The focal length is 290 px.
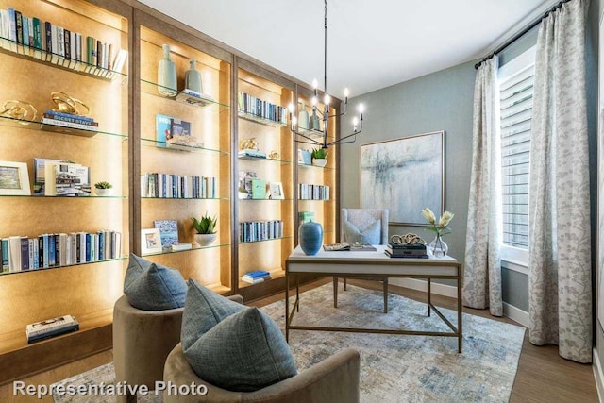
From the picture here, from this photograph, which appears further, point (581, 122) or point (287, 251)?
point (287, 251)

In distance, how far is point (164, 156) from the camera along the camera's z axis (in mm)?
2871

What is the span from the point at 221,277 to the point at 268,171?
4.83 ft

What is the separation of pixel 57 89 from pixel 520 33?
4032 mm

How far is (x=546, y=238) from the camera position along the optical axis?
2307mm

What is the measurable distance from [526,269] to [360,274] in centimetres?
169

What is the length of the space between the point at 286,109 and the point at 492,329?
131 inches

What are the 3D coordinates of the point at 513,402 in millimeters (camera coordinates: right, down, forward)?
(1222, 1159, 1646)

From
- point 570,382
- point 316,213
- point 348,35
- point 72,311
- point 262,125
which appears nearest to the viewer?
point 570,382

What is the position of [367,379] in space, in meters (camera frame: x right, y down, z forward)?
(0.43, 1.16, 1.85)

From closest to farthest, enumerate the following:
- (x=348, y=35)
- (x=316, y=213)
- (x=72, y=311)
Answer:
(x=72, y=311) → (x=348, y=35) → (x=316, y=213)

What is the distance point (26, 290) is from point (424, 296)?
3.78 meters

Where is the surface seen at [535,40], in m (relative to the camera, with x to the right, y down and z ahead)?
(2.11, -1.45, 2.57)

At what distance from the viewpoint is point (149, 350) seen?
4.52 feet

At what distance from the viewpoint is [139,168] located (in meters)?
2.47

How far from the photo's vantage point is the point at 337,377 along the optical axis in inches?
38.0

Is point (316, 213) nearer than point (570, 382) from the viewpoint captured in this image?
No

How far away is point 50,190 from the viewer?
6.85 ft

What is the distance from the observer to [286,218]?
3947 millimetres

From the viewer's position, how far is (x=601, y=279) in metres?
1.76

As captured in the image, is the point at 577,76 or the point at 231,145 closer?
the point at 577,76

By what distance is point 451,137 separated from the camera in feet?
11.4

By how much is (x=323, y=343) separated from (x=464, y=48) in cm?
328
